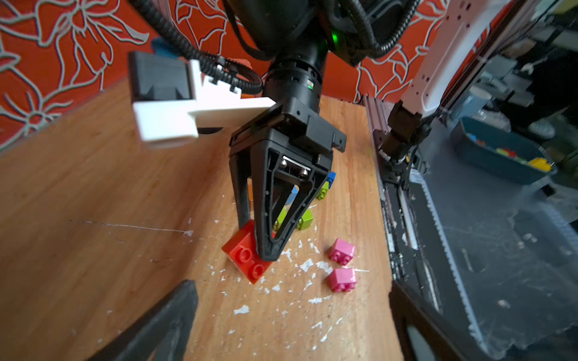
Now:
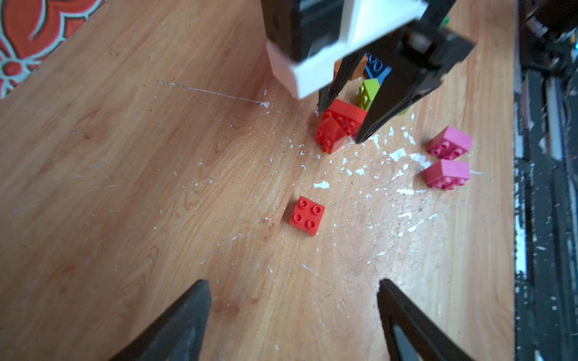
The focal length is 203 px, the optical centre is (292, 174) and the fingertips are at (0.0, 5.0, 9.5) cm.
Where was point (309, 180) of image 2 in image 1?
[229, 307]
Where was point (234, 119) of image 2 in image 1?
[154, 253]
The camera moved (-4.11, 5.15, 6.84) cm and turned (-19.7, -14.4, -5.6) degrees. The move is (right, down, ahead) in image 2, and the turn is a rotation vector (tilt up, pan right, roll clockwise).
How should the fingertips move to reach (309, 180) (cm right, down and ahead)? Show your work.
Match in image 1: (229, 307)
Lens distortion: small, but non-square pixels can throw off triangulation
Depth by eye ≈ 25.8 cm
Right of the camera = (x - centre x) * depth / focal length = (309 - 292) * 25.8 / 203 = 2.2 cm
Down from the camera = (y - centre y) * depth / focal length = (180 - 174) * 25.8 / 203 = 0.8 cm
Offset = (right, down, depth) - fingertips = (2.2, 0.8, 25.8) - (0.0, 5.0, 9.5) = (2.2, -4.2, 16.3) cm
Between the fingers? no
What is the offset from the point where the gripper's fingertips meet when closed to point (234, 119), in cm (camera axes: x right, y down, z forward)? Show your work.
Match in image 1: (154, 253)
Lens distortion: small, but non-square pixels can throw off triangulation
Depth by eye ≈ 28.8 cm
Right of the camera ≈ -8.3 cm
Down from the camera ≈ -7.3 cm
Offset = (right, down, depth) - fingertips = (-8.3, -7.3, 28.8) - (0.0, 5.0, 9.5) = (-8.3, -12.3, 19.3) cm
Between the fingers? no
